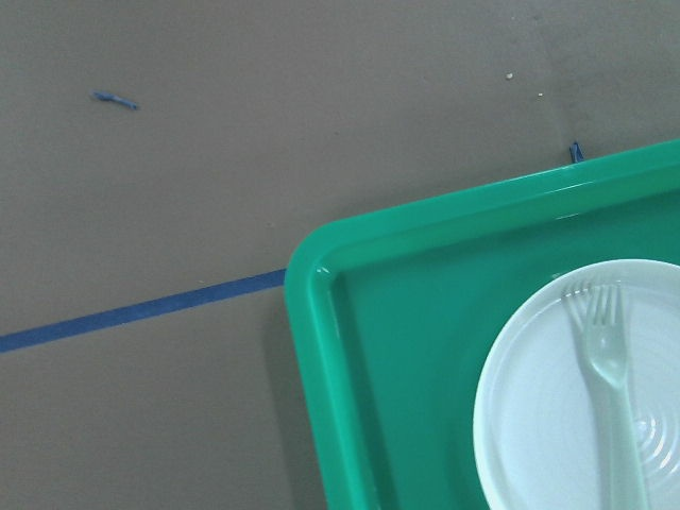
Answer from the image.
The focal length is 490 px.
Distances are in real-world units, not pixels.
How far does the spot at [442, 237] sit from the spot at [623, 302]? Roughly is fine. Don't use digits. four inches
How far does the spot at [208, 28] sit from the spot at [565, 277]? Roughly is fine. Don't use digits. eleven inches
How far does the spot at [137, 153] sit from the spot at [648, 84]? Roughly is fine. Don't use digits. thirteen inches
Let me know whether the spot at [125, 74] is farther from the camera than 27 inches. no
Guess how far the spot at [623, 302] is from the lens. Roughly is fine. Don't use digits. eleven inches
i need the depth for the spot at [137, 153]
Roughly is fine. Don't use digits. twelve inches
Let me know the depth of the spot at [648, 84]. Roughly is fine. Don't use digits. thirteen inches
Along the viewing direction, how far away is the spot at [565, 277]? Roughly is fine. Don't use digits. eleven inches
